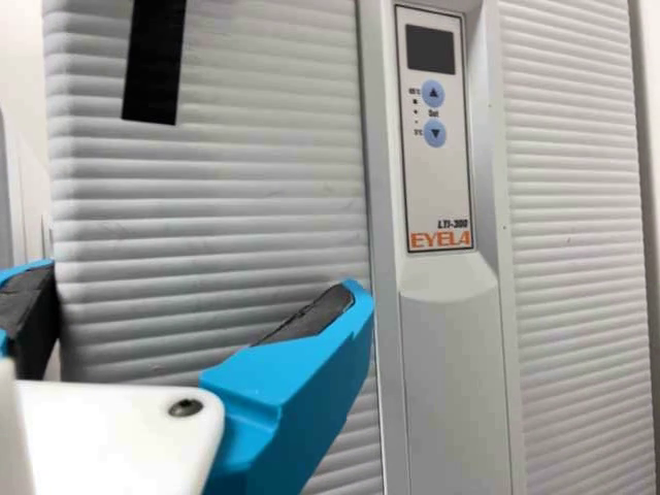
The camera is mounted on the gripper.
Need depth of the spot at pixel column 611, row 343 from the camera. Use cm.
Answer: 24.3 centimetres
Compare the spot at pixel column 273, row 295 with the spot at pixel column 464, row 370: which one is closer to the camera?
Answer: The spot at pixel column 273, row 295
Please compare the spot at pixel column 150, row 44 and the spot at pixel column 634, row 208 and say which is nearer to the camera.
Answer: The spot at pixel column 150, row 44
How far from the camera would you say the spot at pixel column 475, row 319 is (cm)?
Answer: 20.9 centimetres
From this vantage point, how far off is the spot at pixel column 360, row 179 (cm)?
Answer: 19.1 centimetres
